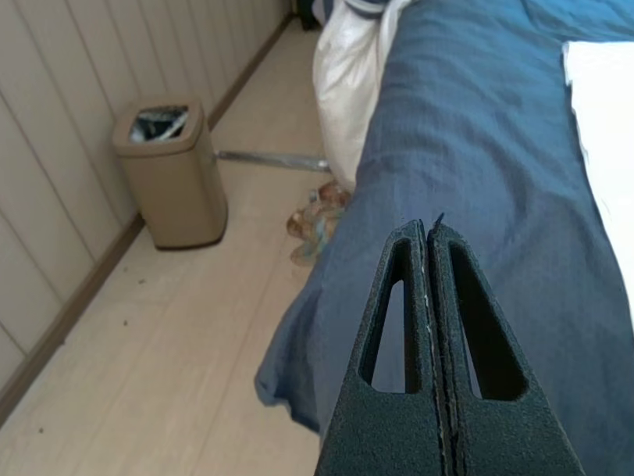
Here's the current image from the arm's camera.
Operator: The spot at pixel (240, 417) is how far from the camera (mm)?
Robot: 1150 mm.
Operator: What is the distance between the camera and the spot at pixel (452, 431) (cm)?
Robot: 7.5 cm.
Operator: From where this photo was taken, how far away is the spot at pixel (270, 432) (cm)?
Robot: 112.0 cm.
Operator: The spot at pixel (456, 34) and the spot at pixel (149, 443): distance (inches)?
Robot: 40.4 in.
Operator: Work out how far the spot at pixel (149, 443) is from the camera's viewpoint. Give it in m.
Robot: 1.138 m.
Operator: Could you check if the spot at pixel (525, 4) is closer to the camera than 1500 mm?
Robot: Yes.
